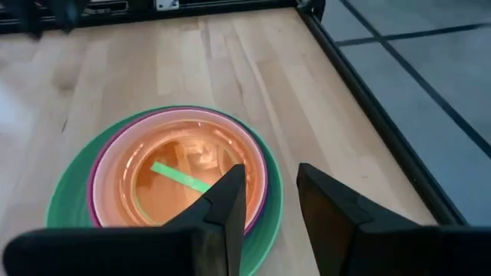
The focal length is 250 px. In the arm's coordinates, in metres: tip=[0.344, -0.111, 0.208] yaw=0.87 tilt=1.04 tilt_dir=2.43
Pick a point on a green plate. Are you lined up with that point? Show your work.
Green plate: pixel (67, 209)
Where the gripper would land if lowered straight down: (253, 263)
Offset right in the image ≈ -0.199 m
Offset up in the image ≈ 0.052 m
Image right, in the arm's axes = (cos(yaw), sin(yaw)) = (cos(0.87), sin(0.87)) = (0.645, 0.764)
Image up, in the arm's axes = (-sin(yaw), cos(yaw)) = (-0.764, 0.645)
Move = offset right × image right + offset up × image up = -0.199 × (0.645, 0.764) + 0.052 × (-0.764, 0.645) = (-0.168, -0.118) m
Target = tip + move = (0.344, -0.111) + (-0.168, -0.118) = (0.176, -0.229) m
Distance to move = √((-0.168)² + (-0.118)²) = 0.205 m
Lined up (within 0.02 m)? 0.205 ≥ 0.02, so no
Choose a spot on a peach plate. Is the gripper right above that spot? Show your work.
Peach plate: pixel (189, 138)
Where the gripper would land if lowered straight down: (253, 263)
Offset right in the image ≈ -0.079 m
Offset up in the image ≈ 0.144 m
Image right, in the arm's axes = (cos(yaw), sin(yaw)) = (cos(0.87), sin(0.87)) = (0.645, 0.764)
Image up, in the arm's axes = (-sin(yaw), cos(yaw)) = (-0.764, 0.645)
Move = offset right × image right + offset up × image up = -0.079 × (0.645, 0.764) + 0.144 × (-0.764, 0.645) = (-0.161, 0.033) m
Target = tip + move = (0.344, -0.111) + (-0.161, 0.033) = (0.183, -0.078) m
Distance to move = √((-0.161)² + 0.033²) = 0.164 m
Lined up (within 0.02 m)? 0.164 ≥ 0.02, so no
